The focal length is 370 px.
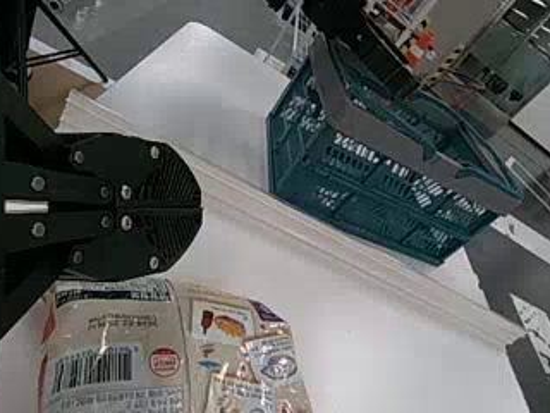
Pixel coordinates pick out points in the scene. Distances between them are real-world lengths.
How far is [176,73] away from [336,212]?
0.971 ft

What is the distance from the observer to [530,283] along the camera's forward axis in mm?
2693

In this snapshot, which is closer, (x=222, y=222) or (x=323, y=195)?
(x=222, y=222)

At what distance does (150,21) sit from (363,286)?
245.0cm

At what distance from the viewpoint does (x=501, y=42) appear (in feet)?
24.012

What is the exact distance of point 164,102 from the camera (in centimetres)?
47.4

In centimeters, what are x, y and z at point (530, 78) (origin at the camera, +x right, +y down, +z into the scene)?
(557.2, -280.9, 752.4)

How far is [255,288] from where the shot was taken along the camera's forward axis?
1.140ft

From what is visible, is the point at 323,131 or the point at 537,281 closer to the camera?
the point at 323,131

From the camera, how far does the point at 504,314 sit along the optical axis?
7.090ft

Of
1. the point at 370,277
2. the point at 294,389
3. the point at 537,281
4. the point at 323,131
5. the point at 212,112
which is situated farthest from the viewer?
the point at 537,281

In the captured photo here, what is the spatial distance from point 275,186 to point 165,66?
245 mm

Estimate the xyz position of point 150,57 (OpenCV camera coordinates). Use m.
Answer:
(-0.167, -0.202, 0.526)

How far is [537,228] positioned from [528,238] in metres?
0.586

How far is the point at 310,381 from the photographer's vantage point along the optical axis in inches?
12.14

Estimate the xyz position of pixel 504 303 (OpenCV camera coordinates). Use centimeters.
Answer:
(147.5, 62.8, 224.4)

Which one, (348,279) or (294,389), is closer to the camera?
(294,389)

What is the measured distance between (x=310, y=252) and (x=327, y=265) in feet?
0.082

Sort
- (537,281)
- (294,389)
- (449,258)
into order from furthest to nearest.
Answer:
(537,281)
(449,258)
(294,389)

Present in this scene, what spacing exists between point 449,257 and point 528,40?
8995 mm

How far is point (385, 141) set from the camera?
1.253 feet

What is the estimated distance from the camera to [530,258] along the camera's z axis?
307.5 cm

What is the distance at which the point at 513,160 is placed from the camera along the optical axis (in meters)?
5.804
